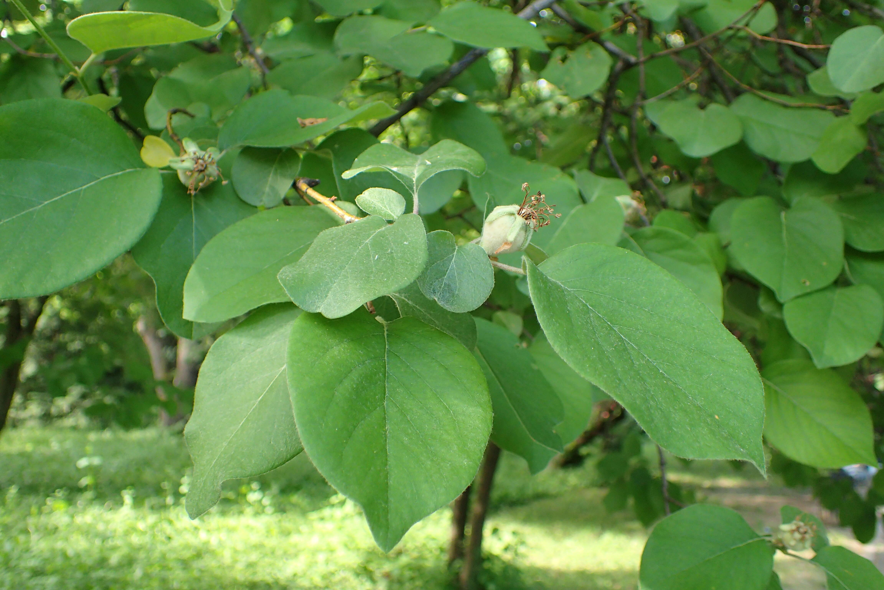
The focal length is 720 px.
(1) Is the large green leaf at x=651, y=350 farther from the camera than the point at x=85, y=172? (Y/N)
Solution: N
(2) Work out whether the small unripe fruit at x=514, y=225 or the tree branch at x=251, y=49 is the more distant one.
Solution: the tree branch
(3) Are the camera and the point at x=221, y=286 separated by more than 200 millimeters? (Y/N)
Solution: Y
(4) Depth reading at the thin brown branch at x=606, y=111?
Solution: 601 millimeters
(5) Straight-line distance, the large green leaf at x=651, y=350 to the small unripe fruit at x=514, y=225?
Solution: 64 millimeters
(6) From this vantage point, how far off is the green leaf at x=387, y=414?
Solution: 215 millimeters
(7) Can you tell how far the point at x=834, y=329 is from the camera?
Solution: 412 millimeters
